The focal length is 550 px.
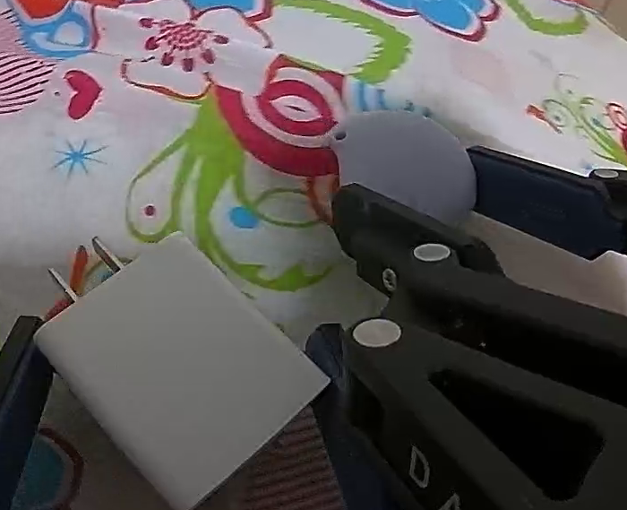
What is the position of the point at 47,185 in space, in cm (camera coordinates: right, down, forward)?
(-7.7, -2.0, 14.7)

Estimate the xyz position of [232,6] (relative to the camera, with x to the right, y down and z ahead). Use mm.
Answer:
(-30, -100, 206)

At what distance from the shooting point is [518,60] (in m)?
0.227

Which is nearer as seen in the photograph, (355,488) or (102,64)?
(355,488)

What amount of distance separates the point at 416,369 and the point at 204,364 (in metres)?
0.044

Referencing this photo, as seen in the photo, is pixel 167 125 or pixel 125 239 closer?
pixel 125 239

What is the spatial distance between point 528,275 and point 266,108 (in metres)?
0.102

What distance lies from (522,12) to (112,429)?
0.268 metres

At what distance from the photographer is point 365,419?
0.245ft

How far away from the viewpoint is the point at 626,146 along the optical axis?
21.5 centimetres

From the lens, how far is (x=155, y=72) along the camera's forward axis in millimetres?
178

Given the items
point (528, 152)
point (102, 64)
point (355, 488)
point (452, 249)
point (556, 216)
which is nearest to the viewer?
point (355, 488)

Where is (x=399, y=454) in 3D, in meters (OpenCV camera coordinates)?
(0.012, 0.025, 0.066)

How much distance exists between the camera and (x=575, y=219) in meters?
0.127

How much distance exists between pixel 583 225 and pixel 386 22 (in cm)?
13.5

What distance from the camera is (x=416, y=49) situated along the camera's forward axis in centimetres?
21.3

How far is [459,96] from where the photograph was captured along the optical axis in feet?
0.667

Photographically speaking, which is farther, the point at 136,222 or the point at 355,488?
the point at 136,222

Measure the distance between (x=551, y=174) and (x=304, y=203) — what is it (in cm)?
7.2

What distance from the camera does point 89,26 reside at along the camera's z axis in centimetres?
18.4

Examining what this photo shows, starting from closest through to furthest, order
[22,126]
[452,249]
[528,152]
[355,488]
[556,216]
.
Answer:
[355,488], [452,249], [556,216], [22,126], [528,152]

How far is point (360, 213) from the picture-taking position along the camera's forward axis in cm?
13.3

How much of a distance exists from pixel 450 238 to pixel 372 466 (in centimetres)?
4.8
